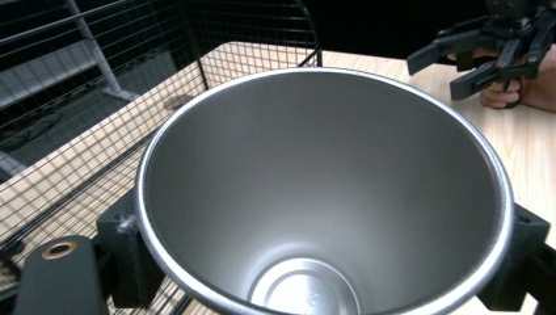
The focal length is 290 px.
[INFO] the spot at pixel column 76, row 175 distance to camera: 14 inches.
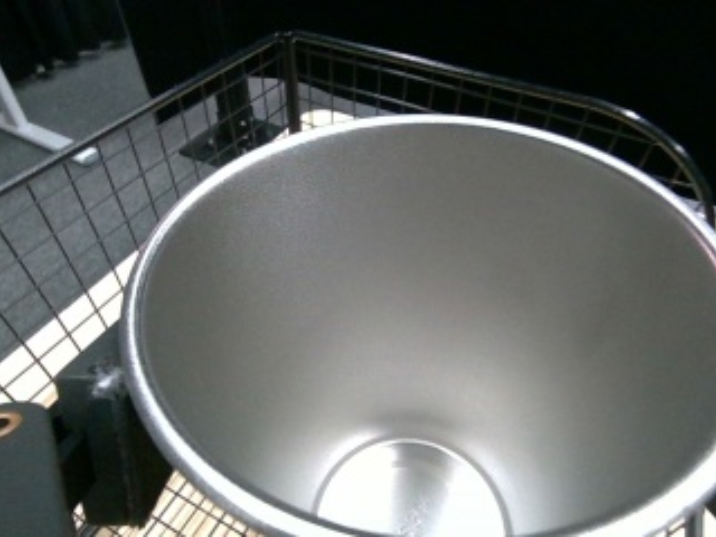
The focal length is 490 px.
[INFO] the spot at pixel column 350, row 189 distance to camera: 3 inches.
